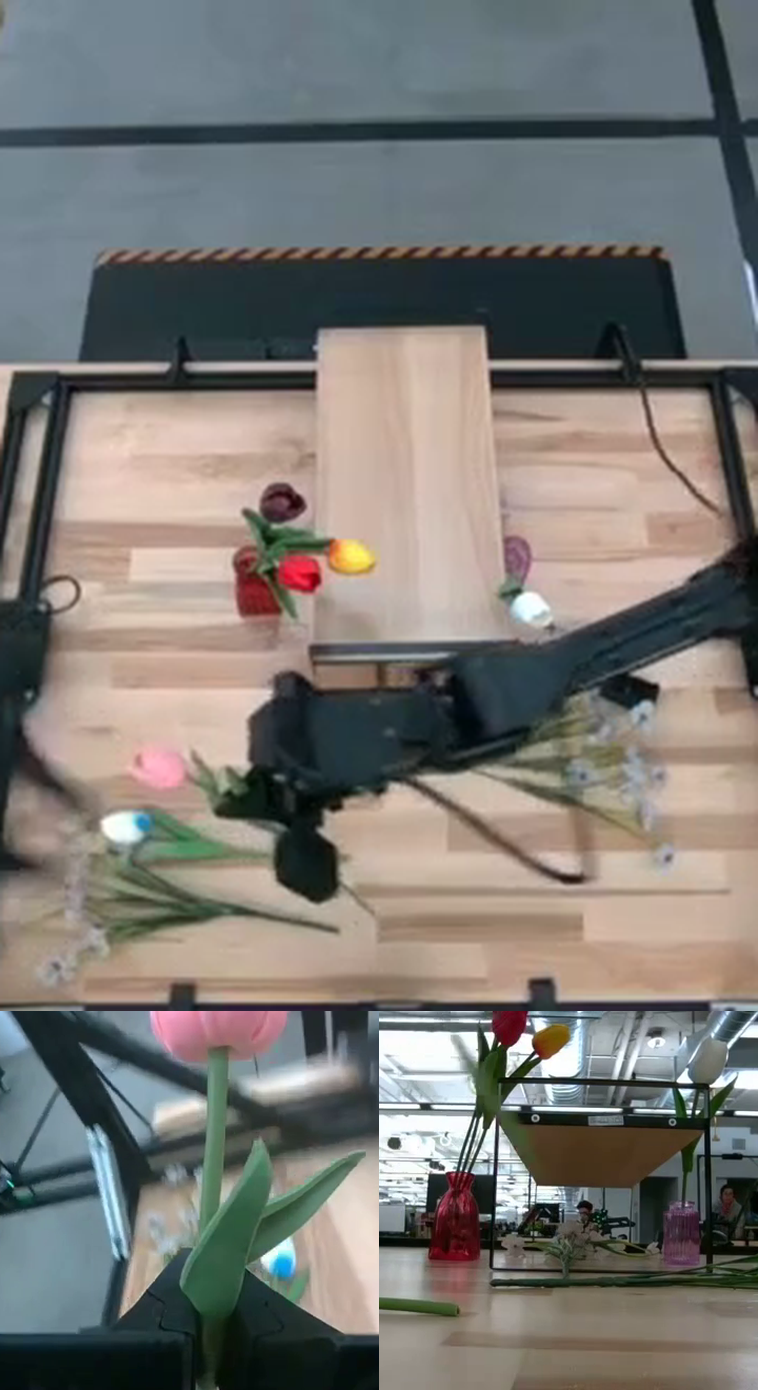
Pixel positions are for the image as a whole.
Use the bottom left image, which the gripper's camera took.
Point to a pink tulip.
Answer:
[219,1022]

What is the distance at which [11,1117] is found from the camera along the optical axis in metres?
2.859

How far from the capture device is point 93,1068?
0.361 metres

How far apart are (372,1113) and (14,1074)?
387.8 cm

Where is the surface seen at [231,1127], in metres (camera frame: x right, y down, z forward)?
(0.053, -0.095, 0.465)

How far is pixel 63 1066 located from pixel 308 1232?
0.968ft

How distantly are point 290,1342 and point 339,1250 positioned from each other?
1.027 feet

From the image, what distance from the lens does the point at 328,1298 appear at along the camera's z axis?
312mm

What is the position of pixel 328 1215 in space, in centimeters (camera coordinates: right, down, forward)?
(13.6, 1.5, 36.3)

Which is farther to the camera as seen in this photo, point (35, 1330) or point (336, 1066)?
point (35, 1330)

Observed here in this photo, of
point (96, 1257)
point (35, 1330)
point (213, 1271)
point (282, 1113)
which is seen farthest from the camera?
point (96, 1257)

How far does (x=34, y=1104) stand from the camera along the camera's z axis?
2.857 metres

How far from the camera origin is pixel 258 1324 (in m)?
0.063

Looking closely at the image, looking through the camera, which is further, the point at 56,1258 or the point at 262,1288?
the point at 56,1258

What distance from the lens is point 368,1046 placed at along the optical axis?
0.466 m

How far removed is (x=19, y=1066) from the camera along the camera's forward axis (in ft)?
11.846

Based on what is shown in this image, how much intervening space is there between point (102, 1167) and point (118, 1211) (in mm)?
55

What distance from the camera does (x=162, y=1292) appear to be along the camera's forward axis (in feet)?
0.243
